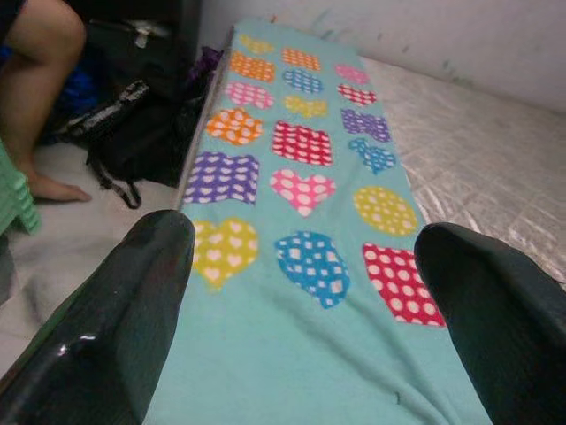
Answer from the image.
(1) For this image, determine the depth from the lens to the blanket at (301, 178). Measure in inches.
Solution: 28.3 inches
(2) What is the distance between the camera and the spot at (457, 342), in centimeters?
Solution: 8.4 centimeters
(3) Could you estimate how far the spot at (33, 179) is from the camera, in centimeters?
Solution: 93.3 centimeters
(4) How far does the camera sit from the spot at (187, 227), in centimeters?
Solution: 9.6 centimeters
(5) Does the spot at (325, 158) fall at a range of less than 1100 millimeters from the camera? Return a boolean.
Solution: True
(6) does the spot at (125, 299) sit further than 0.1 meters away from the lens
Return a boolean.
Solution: False
